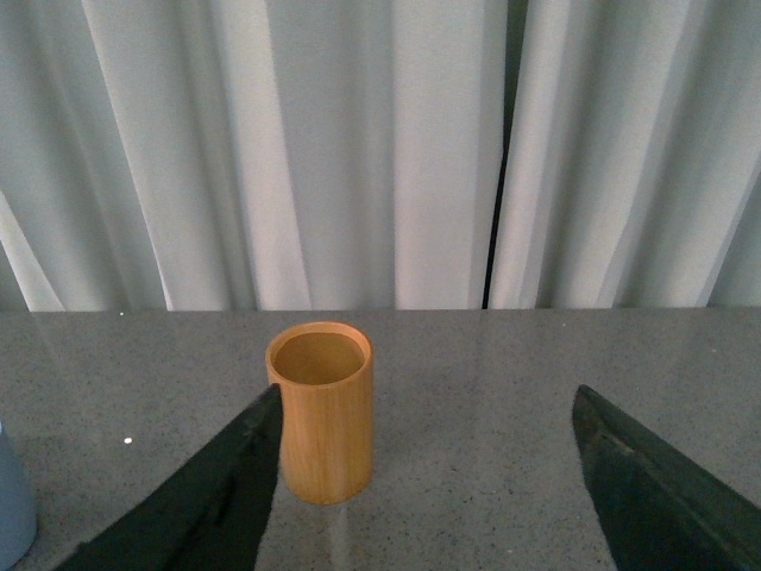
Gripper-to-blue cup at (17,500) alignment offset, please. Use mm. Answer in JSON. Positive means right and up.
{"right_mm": -282, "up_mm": -242}

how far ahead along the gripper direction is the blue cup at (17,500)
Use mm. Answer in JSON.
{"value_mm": 150}

